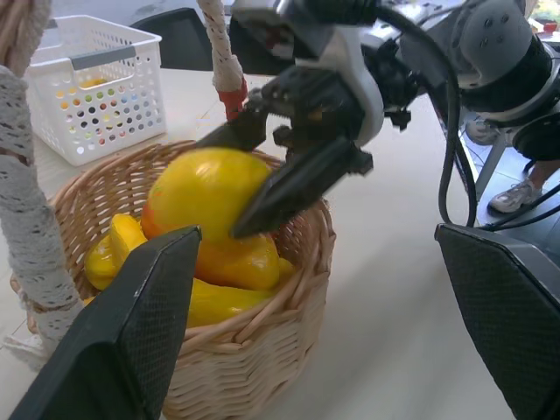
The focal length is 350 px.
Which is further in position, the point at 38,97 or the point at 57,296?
the point at 38,97

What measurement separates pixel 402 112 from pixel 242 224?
13.9 centimetres

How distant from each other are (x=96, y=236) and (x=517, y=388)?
11.32 inches

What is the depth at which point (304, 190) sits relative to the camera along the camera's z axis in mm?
172

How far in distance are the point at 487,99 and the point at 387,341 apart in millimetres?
201

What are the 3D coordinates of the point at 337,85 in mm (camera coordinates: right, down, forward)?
(29, -63, 172)

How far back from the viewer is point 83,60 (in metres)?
0.405

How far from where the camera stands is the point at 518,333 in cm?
6.7

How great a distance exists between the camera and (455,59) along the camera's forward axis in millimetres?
238

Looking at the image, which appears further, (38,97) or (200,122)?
(200,122)

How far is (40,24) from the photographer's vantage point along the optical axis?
0.101 m

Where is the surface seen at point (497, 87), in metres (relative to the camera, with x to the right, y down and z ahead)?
(0.160, -0.091, 0.251)

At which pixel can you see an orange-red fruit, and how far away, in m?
(237, 262), 0.210 m

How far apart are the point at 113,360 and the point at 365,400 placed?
8.53 inches

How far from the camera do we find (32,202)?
4.45 inches

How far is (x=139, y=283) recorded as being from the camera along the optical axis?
65mm

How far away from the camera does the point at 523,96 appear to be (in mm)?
253

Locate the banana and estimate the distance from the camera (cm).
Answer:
[219,301], 19.6 cm

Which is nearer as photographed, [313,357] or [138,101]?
[313,357]
